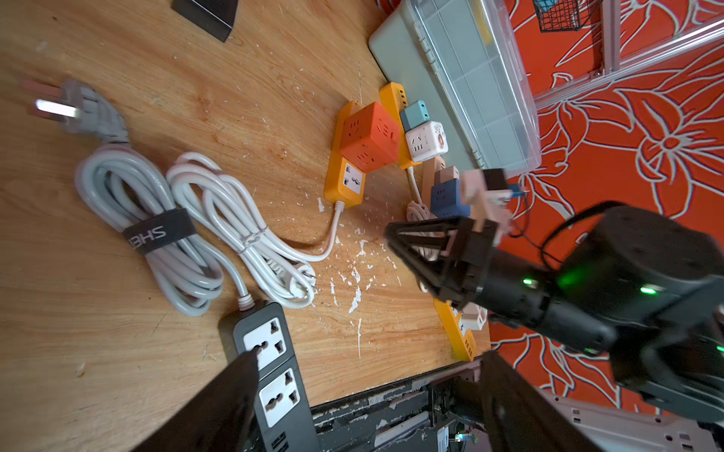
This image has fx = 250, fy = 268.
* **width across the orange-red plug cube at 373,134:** 0.089 m.
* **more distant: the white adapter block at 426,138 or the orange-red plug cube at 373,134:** The white adapter block.
